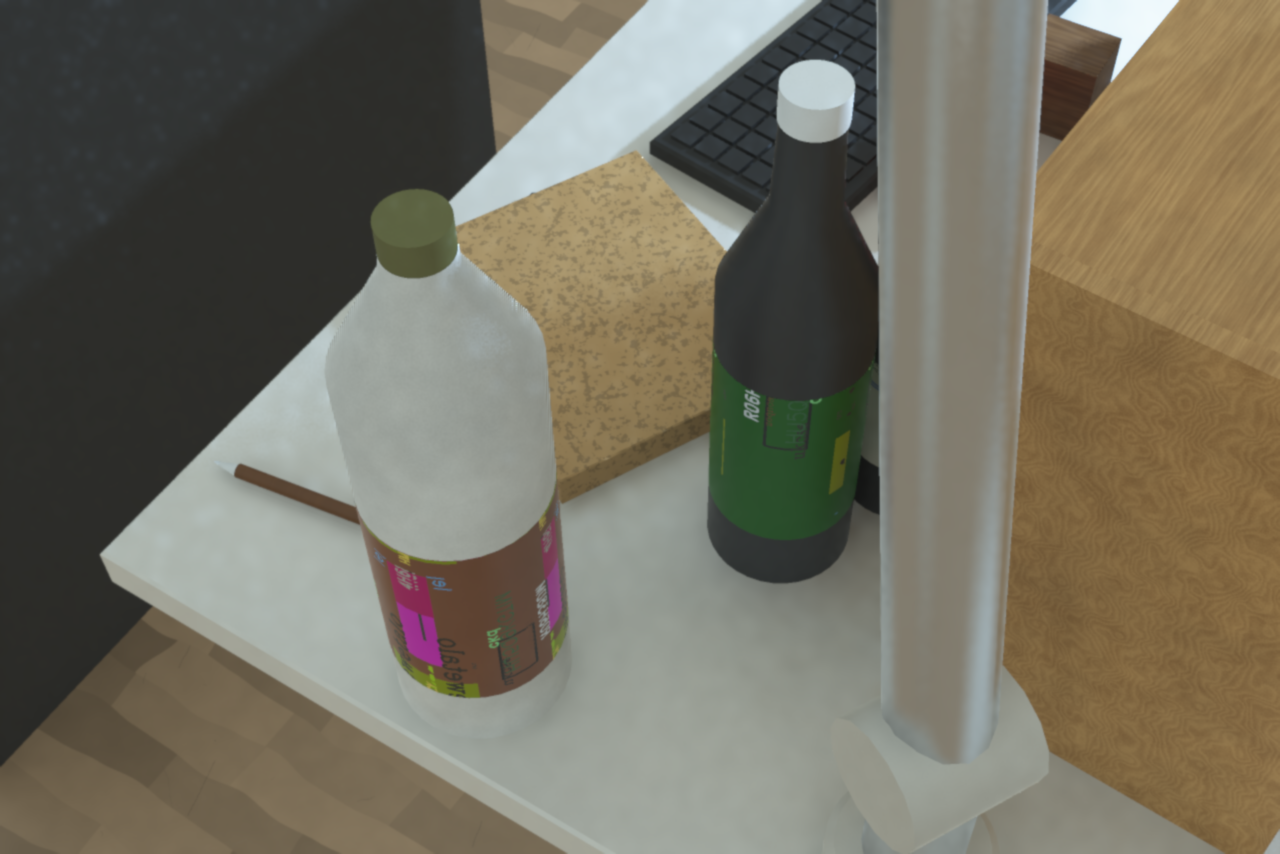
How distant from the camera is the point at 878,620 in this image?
0.868 meters

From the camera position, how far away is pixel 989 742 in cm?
65.6

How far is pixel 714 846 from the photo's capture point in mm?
793

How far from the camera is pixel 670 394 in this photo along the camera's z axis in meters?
0.936

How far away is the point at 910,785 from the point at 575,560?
11.40 inches

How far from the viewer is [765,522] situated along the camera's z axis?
2.764 feet

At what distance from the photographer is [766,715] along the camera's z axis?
0.835 meters

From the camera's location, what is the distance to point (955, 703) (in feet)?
2.060

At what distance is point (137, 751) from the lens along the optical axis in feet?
5.035

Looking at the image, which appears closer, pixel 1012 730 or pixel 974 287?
pixel 974 287

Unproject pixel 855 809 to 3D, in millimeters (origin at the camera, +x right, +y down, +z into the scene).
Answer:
(97, 173, 766)

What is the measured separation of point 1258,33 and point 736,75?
18.41 inches

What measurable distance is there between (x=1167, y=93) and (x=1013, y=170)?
0.748ft

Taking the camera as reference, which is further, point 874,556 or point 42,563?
point 42,563

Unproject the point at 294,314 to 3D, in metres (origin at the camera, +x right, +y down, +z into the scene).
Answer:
(-0.332, -0.108, 1.631)

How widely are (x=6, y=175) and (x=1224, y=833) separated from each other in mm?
930

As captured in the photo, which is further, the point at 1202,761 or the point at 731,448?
the point at 731,448

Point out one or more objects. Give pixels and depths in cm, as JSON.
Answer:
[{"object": "box", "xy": [610, 312], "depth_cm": 97.4}]
